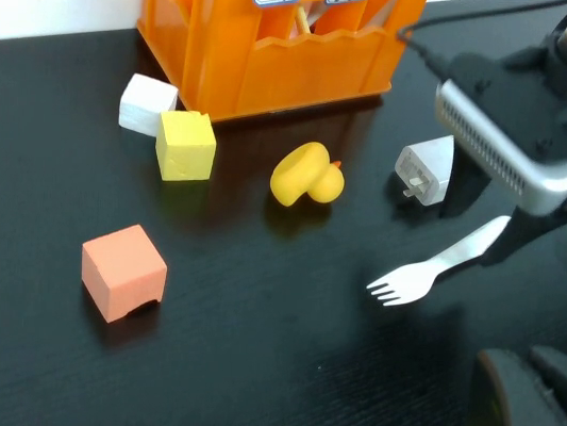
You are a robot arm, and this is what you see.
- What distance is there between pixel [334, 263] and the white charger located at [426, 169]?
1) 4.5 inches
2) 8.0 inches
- 1)
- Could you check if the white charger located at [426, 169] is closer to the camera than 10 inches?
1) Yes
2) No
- 2)
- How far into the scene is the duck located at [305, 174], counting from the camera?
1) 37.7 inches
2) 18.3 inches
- 2)
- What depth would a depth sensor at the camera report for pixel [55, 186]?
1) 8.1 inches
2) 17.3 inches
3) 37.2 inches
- 2)
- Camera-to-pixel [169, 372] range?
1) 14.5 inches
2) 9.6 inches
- 1)
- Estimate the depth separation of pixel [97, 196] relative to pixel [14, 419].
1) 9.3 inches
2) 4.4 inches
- 2)
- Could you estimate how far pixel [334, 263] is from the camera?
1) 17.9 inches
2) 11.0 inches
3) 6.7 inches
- 1)
